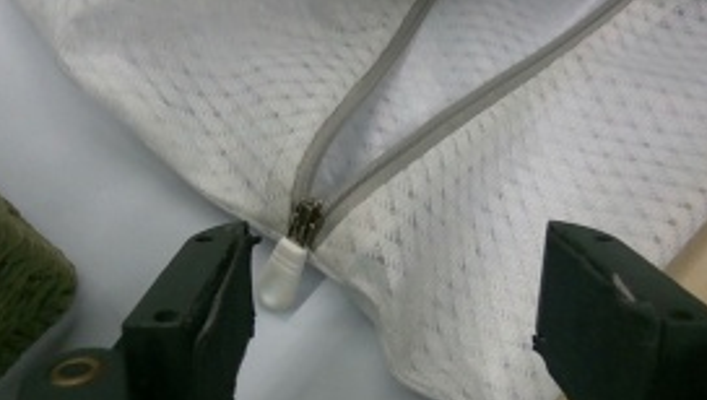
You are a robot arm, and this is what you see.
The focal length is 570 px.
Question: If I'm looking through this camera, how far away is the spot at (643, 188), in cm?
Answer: 16.7

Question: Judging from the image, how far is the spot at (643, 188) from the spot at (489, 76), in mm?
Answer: 58

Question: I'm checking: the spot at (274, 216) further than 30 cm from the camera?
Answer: No

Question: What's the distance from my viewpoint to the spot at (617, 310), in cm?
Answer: 7.6

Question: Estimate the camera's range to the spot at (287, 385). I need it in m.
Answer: 0.153

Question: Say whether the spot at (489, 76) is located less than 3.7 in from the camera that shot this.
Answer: No

